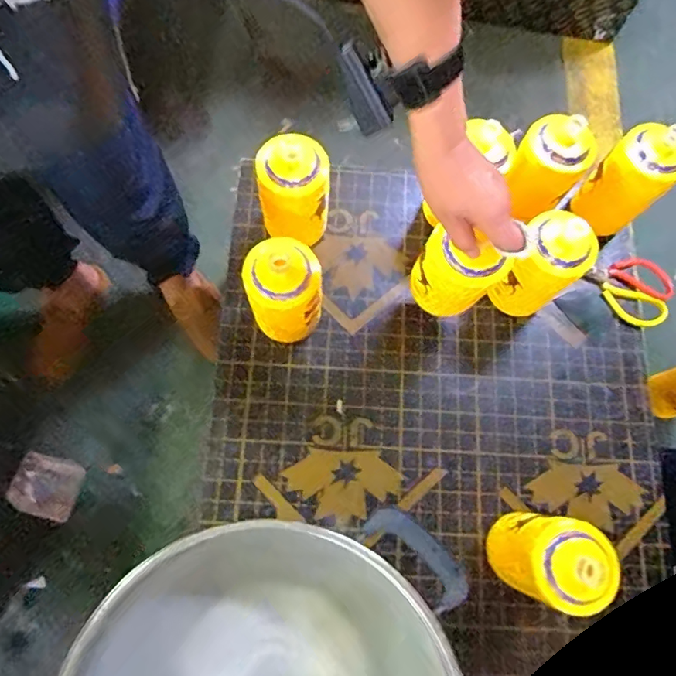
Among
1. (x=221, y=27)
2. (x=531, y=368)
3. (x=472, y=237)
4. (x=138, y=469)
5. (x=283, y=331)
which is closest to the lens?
(x=472, y=237)

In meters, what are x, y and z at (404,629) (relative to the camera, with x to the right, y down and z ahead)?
(0.067, 0.297, 0.522)

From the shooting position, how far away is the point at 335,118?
4.074ft

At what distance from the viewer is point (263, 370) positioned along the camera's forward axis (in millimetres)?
715

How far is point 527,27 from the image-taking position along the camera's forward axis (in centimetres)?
134.7

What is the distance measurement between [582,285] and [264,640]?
642 mm

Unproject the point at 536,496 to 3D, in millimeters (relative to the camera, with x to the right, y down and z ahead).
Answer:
(266, 212, 686)

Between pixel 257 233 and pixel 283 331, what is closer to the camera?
pixel 283 331

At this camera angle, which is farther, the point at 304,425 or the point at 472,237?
the point at 304,425

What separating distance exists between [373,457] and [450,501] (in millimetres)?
116

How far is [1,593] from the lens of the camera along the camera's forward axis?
91.1cm

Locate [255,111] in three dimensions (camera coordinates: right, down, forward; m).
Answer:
(-0.203, -0.558, 1.265)

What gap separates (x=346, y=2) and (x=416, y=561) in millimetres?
1327

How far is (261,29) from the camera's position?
3.986 feet

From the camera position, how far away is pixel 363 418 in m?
0.704

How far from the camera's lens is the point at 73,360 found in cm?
101.1

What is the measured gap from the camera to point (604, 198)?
753mm

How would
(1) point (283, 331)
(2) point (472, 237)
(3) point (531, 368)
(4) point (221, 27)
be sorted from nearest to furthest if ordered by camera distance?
(2) point (472, 237)
(1) point (283, 331)
(3) point (531, 368)
(4) point (221, 27)

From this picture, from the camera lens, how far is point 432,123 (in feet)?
1.435

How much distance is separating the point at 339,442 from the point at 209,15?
1082 mm

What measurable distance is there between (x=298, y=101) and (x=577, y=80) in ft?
2.391

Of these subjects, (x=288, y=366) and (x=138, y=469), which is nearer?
(x=288, y=366)

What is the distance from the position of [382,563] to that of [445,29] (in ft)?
1.399
